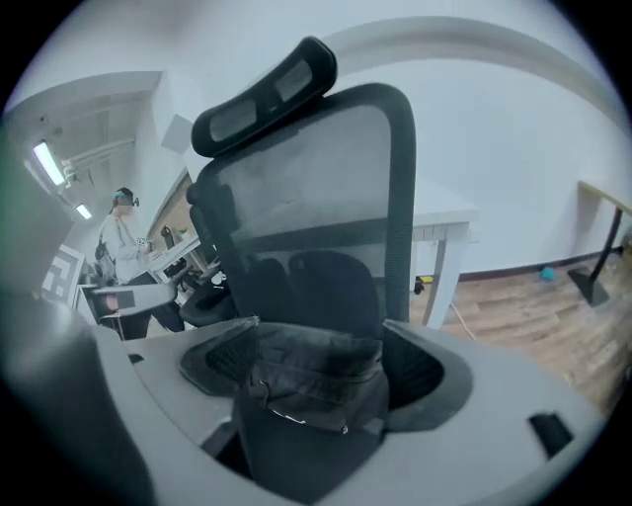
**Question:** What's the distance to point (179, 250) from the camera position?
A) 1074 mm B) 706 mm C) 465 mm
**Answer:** A

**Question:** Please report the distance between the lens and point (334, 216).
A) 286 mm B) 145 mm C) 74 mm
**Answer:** A

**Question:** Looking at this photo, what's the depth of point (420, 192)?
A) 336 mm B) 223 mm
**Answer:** B

